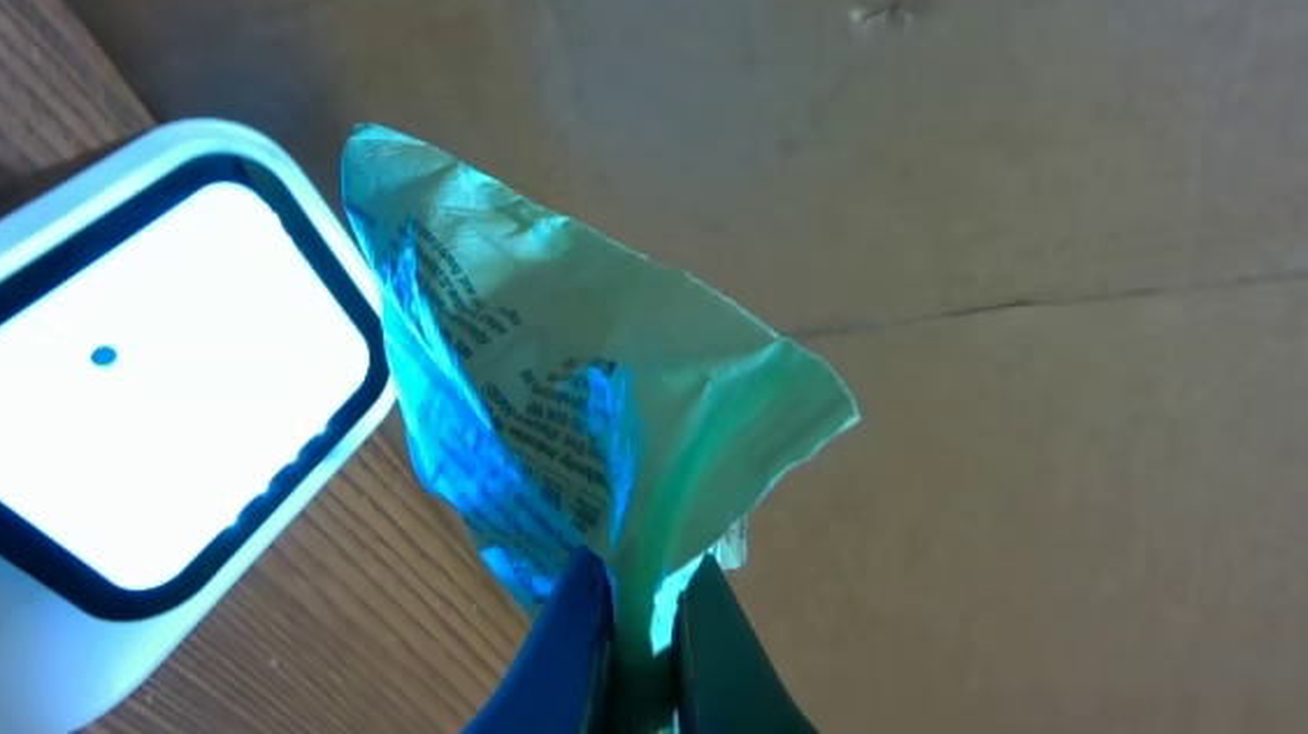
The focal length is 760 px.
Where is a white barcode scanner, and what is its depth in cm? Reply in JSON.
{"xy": [154, 370], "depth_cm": 15.4}
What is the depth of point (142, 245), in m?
0.151
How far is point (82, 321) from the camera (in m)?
0.144
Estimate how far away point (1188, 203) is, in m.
0.219
